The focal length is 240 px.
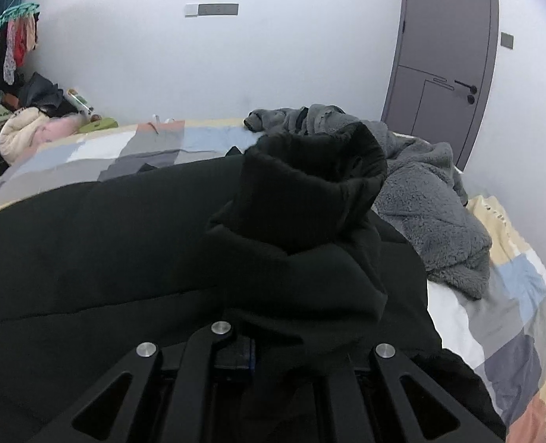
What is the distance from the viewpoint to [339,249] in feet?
0.266

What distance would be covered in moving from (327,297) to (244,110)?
1719mm

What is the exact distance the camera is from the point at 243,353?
0.071 metres

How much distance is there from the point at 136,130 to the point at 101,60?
1.150 m

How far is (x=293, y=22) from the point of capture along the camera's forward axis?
1199mm

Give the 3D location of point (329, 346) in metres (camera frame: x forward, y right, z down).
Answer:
(0.069, 0.018, 0.040)

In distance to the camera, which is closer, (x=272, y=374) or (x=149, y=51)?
(x=272, y=374)

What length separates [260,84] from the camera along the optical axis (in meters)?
1.470

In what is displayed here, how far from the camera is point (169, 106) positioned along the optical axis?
4.665ft

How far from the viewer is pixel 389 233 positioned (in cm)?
22.6

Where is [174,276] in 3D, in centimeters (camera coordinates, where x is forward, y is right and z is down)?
(12.7, -5.6, 3.1)

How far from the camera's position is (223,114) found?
1.563 metres

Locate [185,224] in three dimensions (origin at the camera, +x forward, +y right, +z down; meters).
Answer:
(0.151, -0.057, 0.002)

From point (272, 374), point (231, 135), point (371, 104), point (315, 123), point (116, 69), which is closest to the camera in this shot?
point (272, 374)

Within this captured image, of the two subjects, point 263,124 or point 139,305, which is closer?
point 139,305

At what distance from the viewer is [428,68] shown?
113.8 cm

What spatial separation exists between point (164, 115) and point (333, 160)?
67.76 inches

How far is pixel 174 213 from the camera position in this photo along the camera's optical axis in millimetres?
153

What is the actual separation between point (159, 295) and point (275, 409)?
0.089 metres

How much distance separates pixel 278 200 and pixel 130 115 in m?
1.805

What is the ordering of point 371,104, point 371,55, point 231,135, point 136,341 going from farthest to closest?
point 371,104 → point 371,55 → point 231,135 → point 136,341

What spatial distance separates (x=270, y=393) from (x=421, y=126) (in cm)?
181.5

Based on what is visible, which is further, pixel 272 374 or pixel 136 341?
pixel 136 341
